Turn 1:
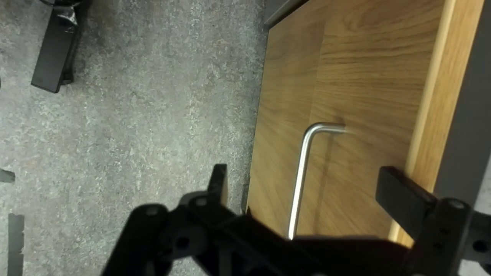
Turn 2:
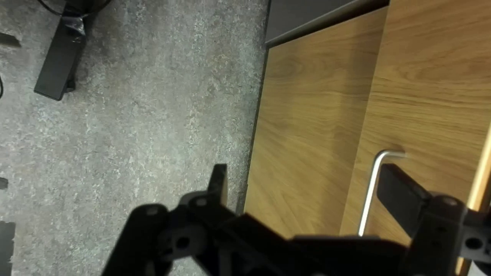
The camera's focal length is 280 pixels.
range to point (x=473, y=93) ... 0.21 meters
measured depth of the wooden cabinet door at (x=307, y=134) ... 0.55 meters
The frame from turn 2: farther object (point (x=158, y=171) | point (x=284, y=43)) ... point (x=158, y=171)
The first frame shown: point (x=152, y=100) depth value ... 0.93 meters
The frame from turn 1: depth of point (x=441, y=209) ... 0.11 meters
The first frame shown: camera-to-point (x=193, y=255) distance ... 0.12 meters
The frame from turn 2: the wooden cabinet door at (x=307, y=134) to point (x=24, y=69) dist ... 0.88 meters
